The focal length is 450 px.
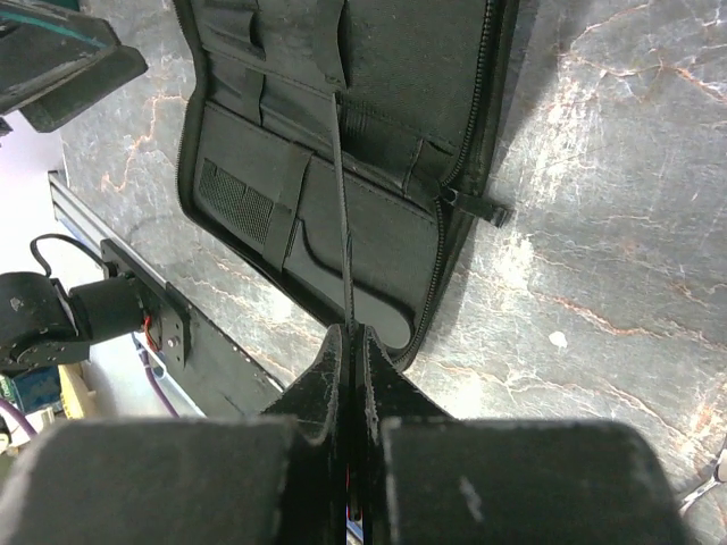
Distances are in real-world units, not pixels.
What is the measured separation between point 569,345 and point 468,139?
94 mm

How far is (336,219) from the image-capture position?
0.242 metres

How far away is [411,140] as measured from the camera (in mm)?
192

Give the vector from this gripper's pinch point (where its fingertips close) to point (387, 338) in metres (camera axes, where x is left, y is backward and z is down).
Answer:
(-0.016, -0.086, 0.014)

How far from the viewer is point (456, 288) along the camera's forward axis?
213 mm

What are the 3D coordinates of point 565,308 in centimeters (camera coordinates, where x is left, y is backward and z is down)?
(-8.3, -17.9, 1.4)

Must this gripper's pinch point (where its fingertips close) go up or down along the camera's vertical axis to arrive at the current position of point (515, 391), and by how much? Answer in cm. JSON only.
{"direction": "down", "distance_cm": 3.4}

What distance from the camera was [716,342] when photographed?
0.483ft

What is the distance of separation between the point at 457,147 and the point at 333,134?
0.244 ft

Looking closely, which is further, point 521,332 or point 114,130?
point 114,130

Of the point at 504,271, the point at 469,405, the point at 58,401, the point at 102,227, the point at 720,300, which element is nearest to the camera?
the point at 720,300

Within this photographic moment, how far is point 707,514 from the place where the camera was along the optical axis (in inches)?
6.40

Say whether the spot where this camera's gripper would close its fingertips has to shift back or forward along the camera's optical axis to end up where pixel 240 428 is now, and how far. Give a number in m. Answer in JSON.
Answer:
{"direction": "back", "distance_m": 0.115}

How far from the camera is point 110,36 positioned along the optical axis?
20.1 centimetres

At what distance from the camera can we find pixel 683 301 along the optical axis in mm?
151

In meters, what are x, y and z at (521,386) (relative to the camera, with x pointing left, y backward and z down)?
(-0.073, -0.202, 0.052)

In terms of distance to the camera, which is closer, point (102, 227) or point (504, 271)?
point (504, 271)

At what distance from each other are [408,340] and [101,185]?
0.450 m

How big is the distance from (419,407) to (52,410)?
108.7cm

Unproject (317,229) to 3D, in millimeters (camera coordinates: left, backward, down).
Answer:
(25, -254, -25)

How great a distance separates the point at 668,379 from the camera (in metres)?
0.160

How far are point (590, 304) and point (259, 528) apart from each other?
0.565 feet

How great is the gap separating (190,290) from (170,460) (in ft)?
1.341

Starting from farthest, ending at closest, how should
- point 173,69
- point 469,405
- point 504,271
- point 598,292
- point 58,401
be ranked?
point 58,401 > point 173,69 > point 469,405 > point 504,271 > point 598,292

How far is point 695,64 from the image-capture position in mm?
134

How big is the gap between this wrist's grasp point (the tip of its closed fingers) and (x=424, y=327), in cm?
7.8
